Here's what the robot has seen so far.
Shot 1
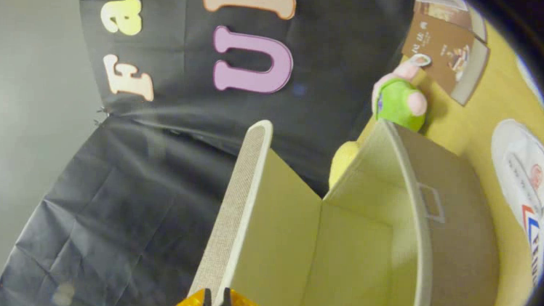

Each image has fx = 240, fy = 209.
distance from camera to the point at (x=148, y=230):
761 mm
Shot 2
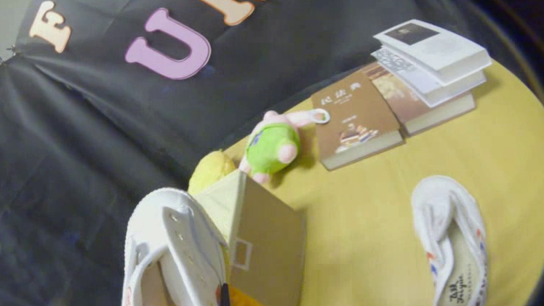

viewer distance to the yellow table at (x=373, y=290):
245 mm
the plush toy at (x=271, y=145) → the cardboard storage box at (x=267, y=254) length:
271 mm
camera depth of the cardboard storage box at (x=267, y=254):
283 mm
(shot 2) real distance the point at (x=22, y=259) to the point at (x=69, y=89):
905 mm
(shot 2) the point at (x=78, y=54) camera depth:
717 mm
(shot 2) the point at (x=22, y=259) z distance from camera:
385 mm
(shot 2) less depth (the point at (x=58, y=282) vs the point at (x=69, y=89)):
the point at (x=58, y=282)
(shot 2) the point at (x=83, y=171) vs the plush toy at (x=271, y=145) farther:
the point at (x=83, y=171)
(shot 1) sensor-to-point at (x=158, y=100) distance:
1071 mm
